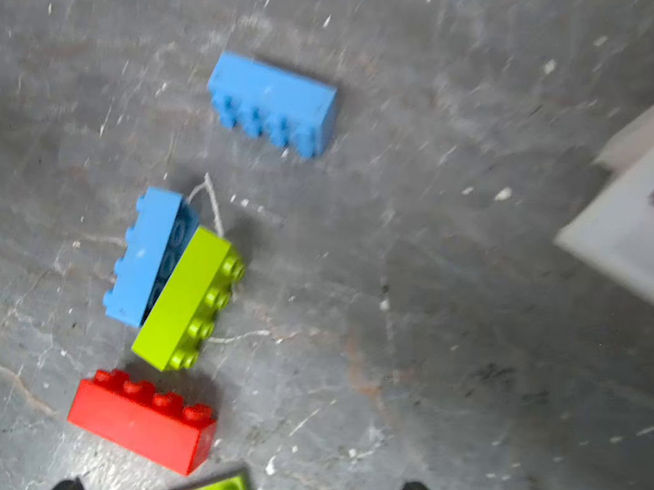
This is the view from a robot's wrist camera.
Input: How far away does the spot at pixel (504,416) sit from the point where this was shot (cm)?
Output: 20.9
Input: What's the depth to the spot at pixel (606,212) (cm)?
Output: 18.5
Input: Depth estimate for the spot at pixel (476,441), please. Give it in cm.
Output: 20.6
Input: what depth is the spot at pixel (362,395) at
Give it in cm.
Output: 20.9
